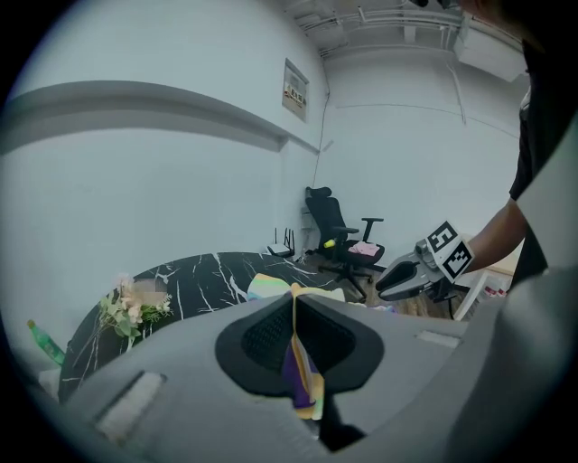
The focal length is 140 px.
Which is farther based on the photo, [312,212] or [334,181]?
[334,181]

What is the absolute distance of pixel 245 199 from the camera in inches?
40.30

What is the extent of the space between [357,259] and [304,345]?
1178 millimetres

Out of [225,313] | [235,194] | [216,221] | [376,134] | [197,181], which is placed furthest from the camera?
[376,134]

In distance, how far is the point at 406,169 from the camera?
4.061ft

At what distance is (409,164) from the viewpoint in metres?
1.208

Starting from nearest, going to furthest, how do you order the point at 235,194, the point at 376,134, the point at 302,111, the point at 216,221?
1. the point at 216,221
2. the point at 235,194
3. the point at 302,111
4. the point at 376,134

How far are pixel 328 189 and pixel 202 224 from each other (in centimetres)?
141.5

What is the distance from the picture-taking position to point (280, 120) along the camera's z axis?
0.923 meters

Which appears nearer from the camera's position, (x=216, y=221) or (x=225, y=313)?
(x=225, y=313)

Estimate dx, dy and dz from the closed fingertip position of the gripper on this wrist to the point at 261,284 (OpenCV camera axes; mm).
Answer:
(-94, 110, 256)

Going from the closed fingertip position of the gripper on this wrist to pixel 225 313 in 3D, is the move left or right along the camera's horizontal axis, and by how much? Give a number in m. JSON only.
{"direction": "left", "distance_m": 0.048}

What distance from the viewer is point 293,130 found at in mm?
1085

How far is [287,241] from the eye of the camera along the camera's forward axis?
135.7 cm

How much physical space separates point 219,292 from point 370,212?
171.7cm

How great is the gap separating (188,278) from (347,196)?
172.4 cm

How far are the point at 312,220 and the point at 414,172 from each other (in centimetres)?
142.2

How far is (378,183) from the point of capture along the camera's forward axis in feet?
4.679

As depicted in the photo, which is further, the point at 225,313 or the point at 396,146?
the point at 396,146

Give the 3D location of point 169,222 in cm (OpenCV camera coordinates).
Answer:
(-66.4, -2.1, 59.5)

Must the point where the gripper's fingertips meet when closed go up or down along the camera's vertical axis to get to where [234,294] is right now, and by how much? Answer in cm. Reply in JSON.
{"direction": "down", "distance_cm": 13.7}

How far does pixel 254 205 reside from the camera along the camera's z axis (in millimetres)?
1117

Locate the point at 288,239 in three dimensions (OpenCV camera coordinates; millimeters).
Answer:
(-32, 121, 1333)

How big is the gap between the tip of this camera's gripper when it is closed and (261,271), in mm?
384

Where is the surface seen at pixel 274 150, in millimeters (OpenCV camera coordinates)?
(-163, -703, 1158)

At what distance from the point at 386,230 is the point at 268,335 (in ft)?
6.049

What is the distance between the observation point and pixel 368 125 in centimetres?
131.8
